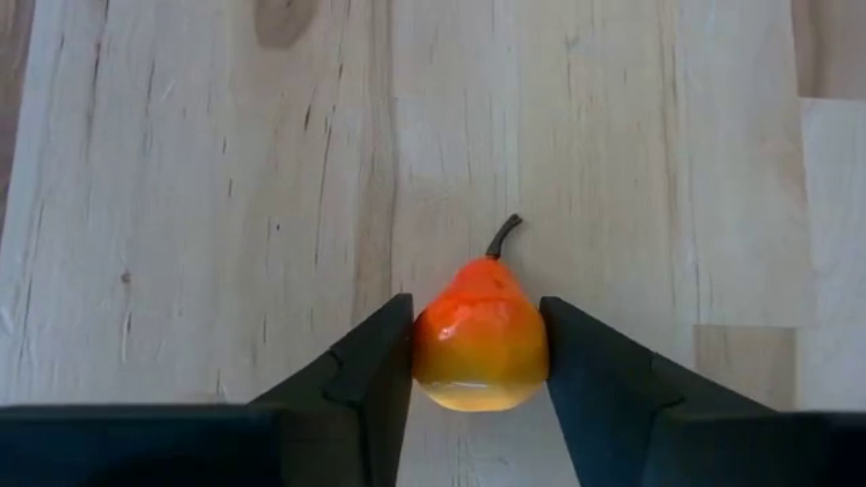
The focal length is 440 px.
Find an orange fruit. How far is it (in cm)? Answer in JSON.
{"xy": [482, 337], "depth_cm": 8.6}
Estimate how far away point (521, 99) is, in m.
0.124
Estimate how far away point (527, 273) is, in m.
0.118
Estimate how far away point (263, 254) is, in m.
0.113
